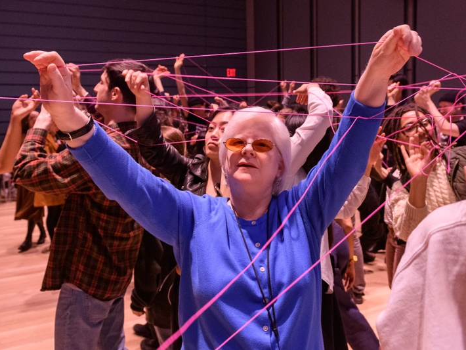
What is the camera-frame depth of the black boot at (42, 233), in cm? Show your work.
Opposite edges: (41, 221), (41, 244)
Real size across the line of sight ≈ 26.6 cm
Apparent size = 244 − 221 = 23 px
Focal length ≈ 480 px
Depth = focal length × real size / apparent size = 480 × 26.6 / 23 = 555.1 cm
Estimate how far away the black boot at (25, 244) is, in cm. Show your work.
Opposite edges: (31, 238), (20, 252)
Real size across the line of sight ≈ 19.5 cm
Apparent size = √((31 − 20)² + (252 − 238)²) = 18 px
Depth = focal length × real size / apparent size = 480 × 19.5 / 18 = 520.0 cm
